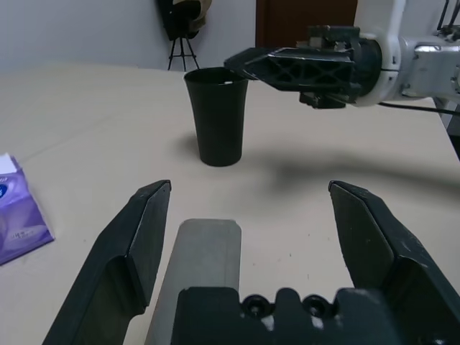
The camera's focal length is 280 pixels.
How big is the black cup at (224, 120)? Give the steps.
True size ≈ 13.3 cm
Opposite edges: (213, 67), (233, 164)
Apparent size = √((233 - 213)² + (164 - 67)²) = 99 px
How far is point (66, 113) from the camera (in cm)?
57.3
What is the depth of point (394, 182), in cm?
34.6
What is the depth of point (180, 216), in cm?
30.6
